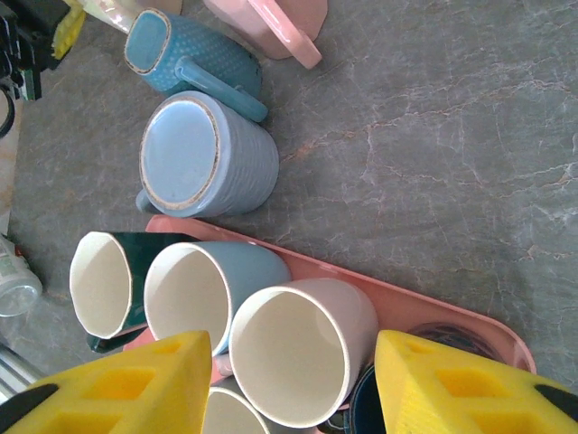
**Question:** Would you say the blue mug at [203, 154] is wider than 2 inches?
**Answer:** yes

**Question:** To put the blue mug at [203, 154] at the teal mug at [194, 54], which way in the frame must it move? Answer with up or down.
**Answer:** up

